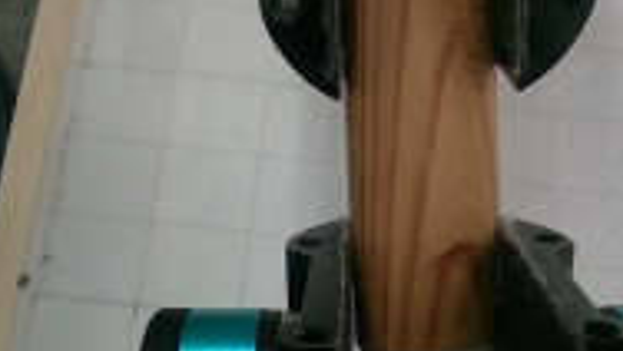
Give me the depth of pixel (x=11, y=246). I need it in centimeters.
17.0
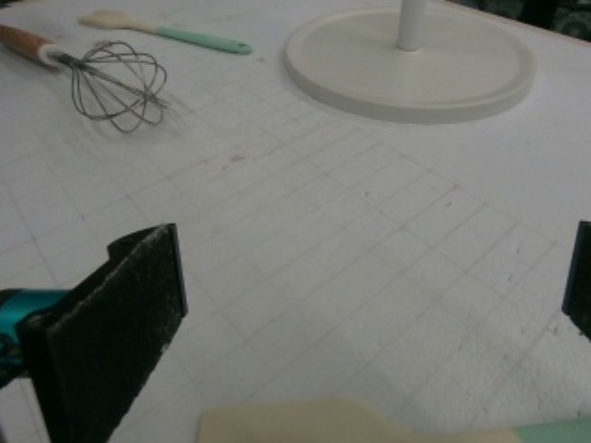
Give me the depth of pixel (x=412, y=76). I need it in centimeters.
29.4
